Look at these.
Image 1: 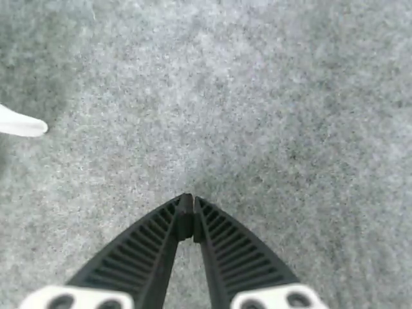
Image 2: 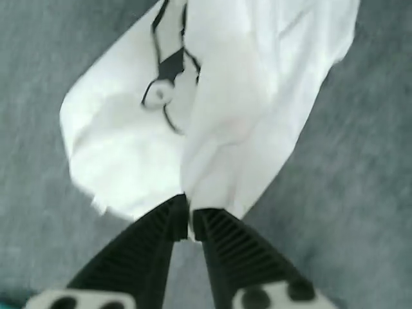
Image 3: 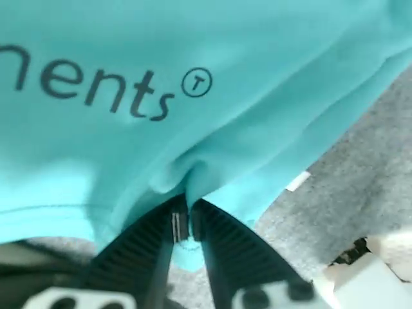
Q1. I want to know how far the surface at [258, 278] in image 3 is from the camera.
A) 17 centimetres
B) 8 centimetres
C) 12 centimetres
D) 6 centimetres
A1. B

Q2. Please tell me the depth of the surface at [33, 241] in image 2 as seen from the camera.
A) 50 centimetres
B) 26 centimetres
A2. B

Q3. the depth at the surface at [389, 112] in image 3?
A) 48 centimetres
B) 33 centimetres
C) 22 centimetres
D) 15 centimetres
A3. D

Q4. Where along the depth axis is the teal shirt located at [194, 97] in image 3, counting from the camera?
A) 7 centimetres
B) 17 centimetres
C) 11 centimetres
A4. C

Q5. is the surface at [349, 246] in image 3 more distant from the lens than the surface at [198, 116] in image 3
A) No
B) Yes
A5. B

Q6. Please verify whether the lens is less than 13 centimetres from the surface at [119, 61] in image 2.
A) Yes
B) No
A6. B

